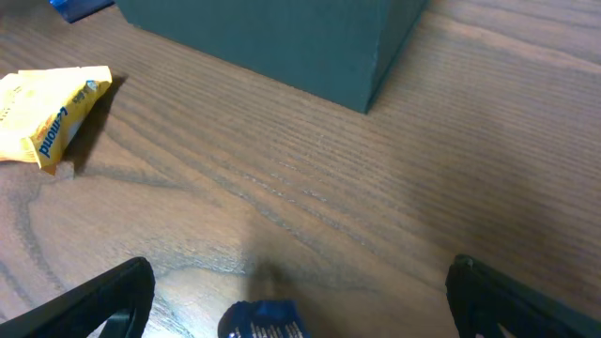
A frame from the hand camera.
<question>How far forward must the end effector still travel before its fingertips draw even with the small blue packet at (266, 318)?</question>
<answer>Something like 1.2 cm.</answer>
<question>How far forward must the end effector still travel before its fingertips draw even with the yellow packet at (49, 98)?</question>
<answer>Something like 10.3 cm.</answer>
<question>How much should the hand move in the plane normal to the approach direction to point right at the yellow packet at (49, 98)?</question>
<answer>Move 14.5 cm to the left and 3.5 cm up.</answer>
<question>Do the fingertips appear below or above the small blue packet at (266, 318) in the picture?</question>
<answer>The fingertips appear above the small blue packet at (266, 318) in the picture.</answer>
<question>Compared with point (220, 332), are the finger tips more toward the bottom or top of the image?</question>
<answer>The finger tips are closer to the top edge than point (220, 332).</answer>
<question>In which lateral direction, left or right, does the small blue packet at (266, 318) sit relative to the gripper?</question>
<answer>Left, as far as I can tell.</answer>
